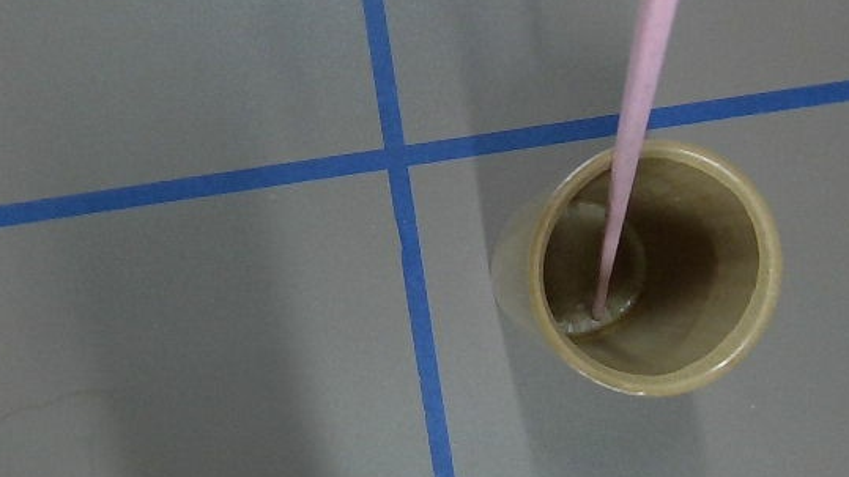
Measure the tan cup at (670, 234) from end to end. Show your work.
Physical span ≈ 8.1 cm
Edge pixels: (568, 364), (727, 163)
Span in pixels = sqrt((727 - 568)^2 + (364 - 163)^2) = 256 px
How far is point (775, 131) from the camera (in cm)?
36.0
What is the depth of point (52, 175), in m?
0.345
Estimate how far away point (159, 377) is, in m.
0.353
